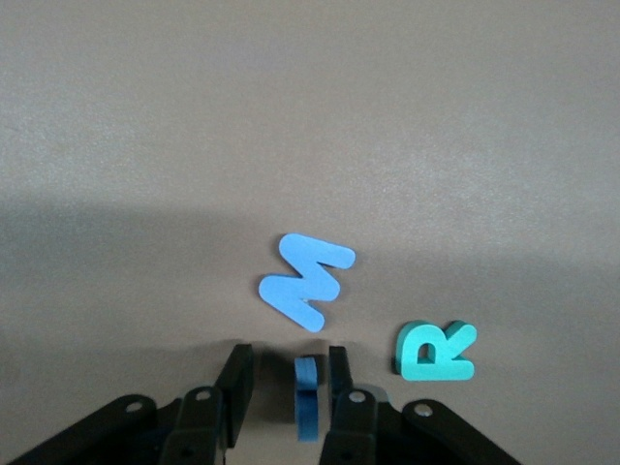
**Question:** Work out how far the surface at (209, 226) is from the camera's viewpoint. (Unit: cm) Number only.
**Answer:** 15.7

**Question:** Find a blue letter. Give the pixel, then the depth in cm.
**Answer:** (307, 397), 14.4 cm

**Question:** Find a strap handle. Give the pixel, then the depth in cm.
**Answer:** no strap handle visible

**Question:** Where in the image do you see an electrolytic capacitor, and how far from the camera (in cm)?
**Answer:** no electrolytic capacitor visible

